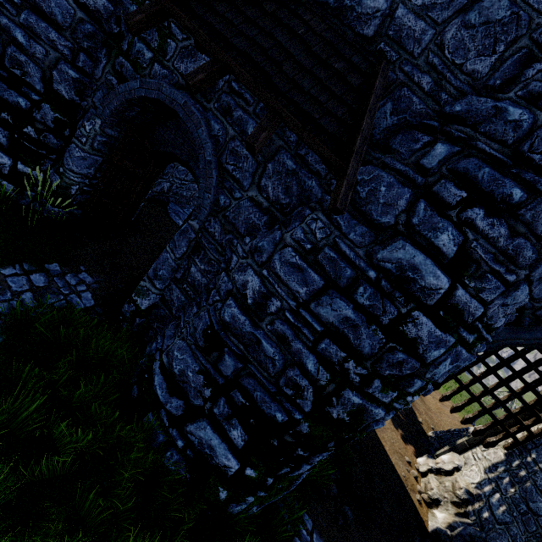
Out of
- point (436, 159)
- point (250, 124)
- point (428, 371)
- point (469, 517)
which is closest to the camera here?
point (436, 159)

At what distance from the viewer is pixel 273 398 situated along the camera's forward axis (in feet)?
13.5

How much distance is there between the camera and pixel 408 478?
9977 mm

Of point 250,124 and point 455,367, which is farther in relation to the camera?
point 250,124

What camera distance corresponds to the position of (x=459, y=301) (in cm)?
336

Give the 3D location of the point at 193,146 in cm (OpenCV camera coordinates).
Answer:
(-173, -279, 605)

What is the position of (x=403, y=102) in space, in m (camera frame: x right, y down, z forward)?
(1.79, -2.28, 3.67)

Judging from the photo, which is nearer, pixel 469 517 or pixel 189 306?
pixel 189 306

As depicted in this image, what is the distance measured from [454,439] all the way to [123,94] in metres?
18.1

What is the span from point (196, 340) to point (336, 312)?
2.44 m

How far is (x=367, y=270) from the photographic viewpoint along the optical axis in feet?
11.3

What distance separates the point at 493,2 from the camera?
321cm

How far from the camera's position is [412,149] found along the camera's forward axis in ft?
11.6

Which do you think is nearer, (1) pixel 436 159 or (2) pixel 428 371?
(1) pixel 436 159

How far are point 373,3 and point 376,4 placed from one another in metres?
0.05

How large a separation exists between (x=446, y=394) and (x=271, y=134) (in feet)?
35.2

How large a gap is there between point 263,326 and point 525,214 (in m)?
3.48

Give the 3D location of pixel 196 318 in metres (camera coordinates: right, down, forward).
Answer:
(-1.33, 0.85, 4.88)

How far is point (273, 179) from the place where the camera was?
4.47 metres

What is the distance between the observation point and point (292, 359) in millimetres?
3928

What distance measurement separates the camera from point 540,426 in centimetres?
908

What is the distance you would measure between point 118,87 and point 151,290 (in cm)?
396

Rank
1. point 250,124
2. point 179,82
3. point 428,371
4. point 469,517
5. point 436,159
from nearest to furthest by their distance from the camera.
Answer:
point 436,159 < point 428,371 < point 250,124 < point 179,82 < point 469,517
